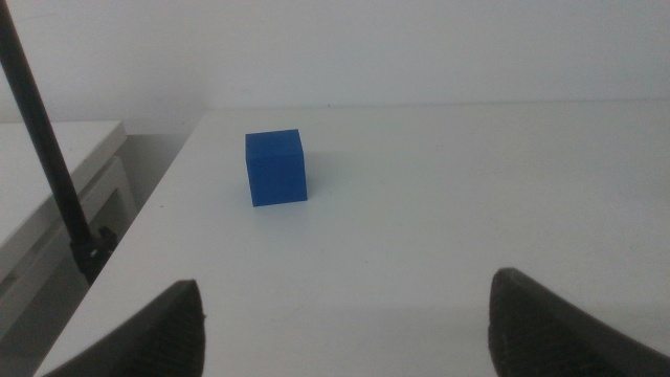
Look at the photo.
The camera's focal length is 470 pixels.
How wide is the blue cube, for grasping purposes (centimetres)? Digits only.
5.2
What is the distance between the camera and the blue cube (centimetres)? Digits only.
42.1
